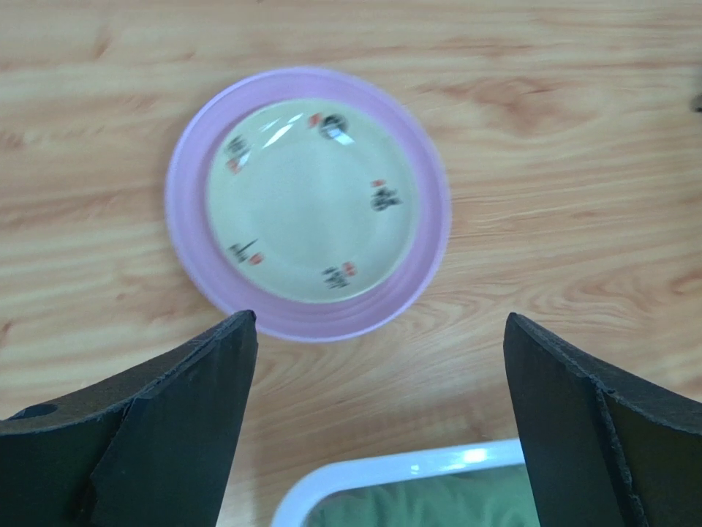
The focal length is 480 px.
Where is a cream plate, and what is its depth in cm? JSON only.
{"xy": [312, 198], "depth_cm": 35.5}
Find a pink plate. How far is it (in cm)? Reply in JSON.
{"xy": [306, 323], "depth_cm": 32.7}
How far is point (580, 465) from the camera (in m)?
0.092
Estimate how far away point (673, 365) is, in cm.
43.6
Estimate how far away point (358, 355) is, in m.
0.358
